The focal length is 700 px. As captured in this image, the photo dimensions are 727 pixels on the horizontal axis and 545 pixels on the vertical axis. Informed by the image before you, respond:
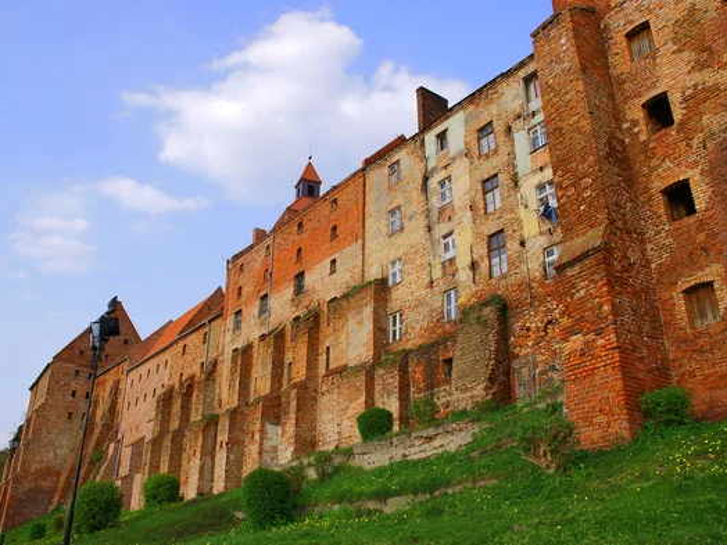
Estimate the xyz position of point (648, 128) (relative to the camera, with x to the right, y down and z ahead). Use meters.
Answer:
(6.52, -3.30, 16.27)

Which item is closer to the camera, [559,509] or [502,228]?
[559,509]

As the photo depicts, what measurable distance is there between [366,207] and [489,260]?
29.1 ft

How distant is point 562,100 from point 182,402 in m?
33.3

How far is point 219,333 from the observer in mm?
43394

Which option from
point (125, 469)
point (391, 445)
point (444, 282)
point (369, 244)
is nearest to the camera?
point (391, 445)

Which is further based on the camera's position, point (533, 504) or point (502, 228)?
point (502, 228)

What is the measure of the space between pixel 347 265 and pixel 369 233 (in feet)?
6.15

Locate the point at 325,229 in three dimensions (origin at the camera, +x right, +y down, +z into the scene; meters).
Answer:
(-1.91, -2.14, 35.06)

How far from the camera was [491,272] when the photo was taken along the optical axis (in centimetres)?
2486

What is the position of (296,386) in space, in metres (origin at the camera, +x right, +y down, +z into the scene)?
(-3.01, 5.08, 31.33)

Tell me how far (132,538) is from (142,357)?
112 ft

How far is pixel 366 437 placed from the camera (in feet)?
81.8

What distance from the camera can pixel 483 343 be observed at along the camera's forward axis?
23.0 metres

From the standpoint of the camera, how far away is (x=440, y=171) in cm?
2868

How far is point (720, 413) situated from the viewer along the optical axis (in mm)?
13082

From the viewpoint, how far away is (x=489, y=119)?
2686 centimetres

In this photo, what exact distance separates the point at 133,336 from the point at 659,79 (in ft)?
197

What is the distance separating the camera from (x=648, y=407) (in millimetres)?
12743

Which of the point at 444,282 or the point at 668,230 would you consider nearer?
the point at 668,230

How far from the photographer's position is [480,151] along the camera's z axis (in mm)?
26927

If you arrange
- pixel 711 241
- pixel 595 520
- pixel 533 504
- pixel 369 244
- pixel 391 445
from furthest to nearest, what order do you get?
pixel 369 244 → pixel 391 445 → pixel 711 241 → pixel 533 504 → pixel 595 520

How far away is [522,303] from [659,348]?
9156 mm
